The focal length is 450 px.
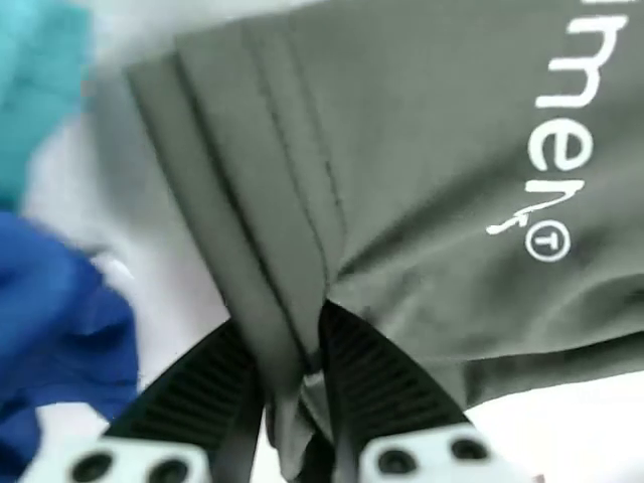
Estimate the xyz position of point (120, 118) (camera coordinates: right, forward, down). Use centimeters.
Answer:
(-4.5, 10.2, -2.8)

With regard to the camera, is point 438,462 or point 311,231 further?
point 311,231

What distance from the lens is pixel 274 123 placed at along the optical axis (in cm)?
10.6

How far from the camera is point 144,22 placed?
3.59 inches

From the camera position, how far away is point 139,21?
9.1 cm

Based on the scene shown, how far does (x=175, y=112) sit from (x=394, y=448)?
81mm

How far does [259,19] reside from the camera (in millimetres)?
96

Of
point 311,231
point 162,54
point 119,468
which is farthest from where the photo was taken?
point 311,231

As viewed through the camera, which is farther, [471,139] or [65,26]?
[471,139]

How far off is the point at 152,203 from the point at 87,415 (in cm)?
9.8

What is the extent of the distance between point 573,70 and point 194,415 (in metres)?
0.111

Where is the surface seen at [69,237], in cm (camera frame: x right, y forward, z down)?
(-6.5, 11.9, -0.1)

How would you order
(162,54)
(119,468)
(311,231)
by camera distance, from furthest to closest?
(311,231) > (162,54) > (119,468)

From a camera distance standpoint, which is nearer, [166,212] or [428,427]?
[428,427]

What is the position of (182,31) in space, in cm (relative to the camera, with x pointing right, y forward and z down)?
(-2.8, 9.3, -4.3)

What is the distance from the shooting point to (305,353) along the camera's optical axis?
11.9cm

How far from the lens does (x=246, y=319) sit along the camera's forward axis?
0.114 m

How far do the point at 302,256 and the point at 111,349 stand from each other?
0.065m

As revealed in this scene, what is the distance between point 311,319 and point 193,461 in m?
0.054

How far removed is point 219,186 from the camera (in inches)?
4.30

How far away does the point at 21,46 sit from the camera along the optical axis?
0.087 metres

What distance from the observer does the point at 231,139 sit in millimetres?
104
